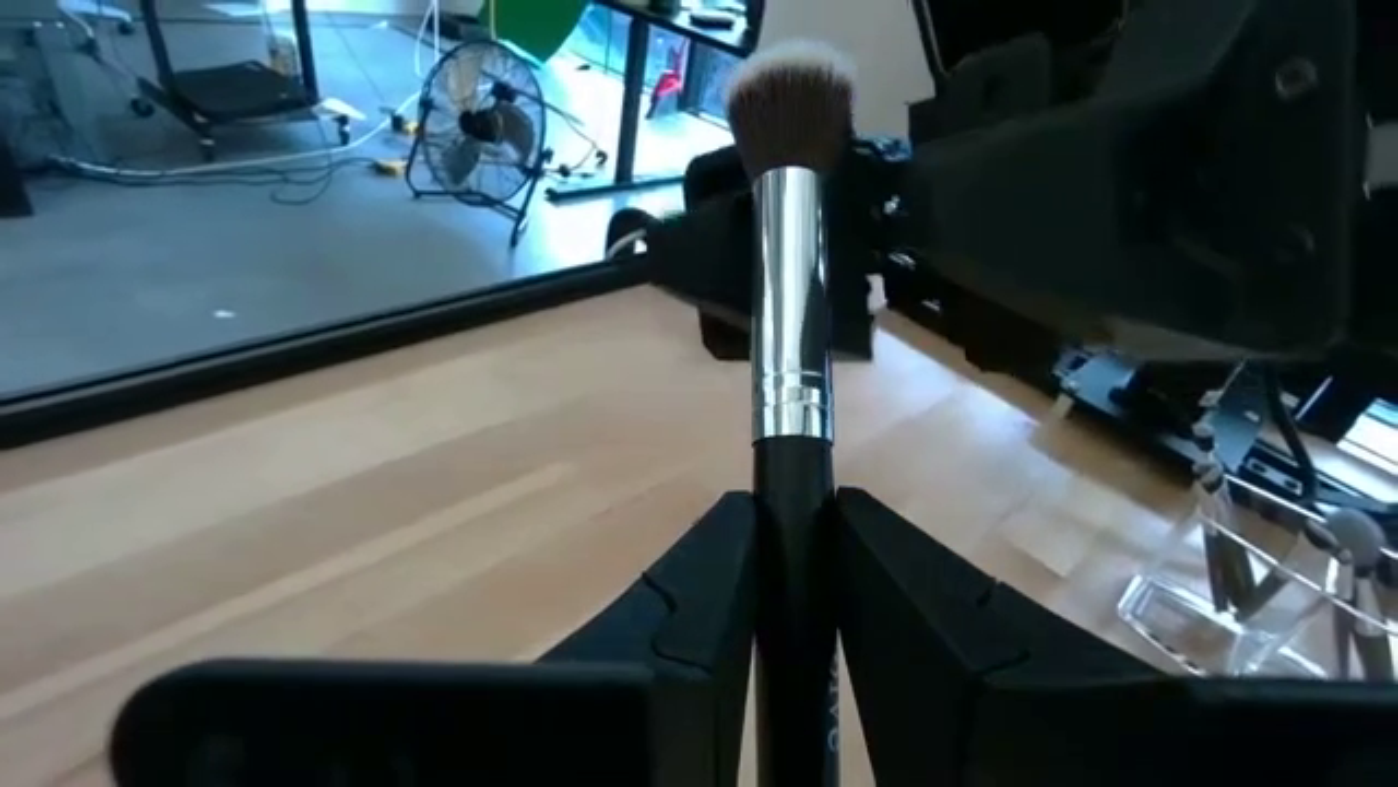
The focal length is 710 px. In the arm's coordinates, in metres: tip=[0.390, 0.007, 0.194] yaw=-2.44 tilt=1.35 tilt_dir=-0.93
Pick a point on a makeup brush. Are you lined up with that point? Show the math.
Makeup brush: pixel (789, 307)
Where the gripper would land if it went straight down: (771, 524)
Gap right in the picture ≈ -0.005 m (measured in the arm's xy plane; from this camera angle, the point appears right of the landing spot)
Gap up in the picture ≈ 0.011 m
Picture right, in the arm's axes = (cos(yaw), sin(yaw)) = (cos(-2.44), sin(-2.44)) = (-0.764, -0.645)
Picture up, in the arm's axes = (-sin(yaw), cos(yaw)) = (0.645, -0.764)
Move = gap right · picture right + gap up · picture up = -0.005 · (-0.764, -0.645) + 0.011 · (0.645, -0.764) = (0.011, -0.005) m
New position = tip + move = (0.390, 0.007) + (0.011, -0.005) = (0.401, 0.002) m
Length of the move = √(0.011² + (-0.005)²) = 0.012 m
Lined up (within 0.02 m)? 0.012 < 0.02, so yes
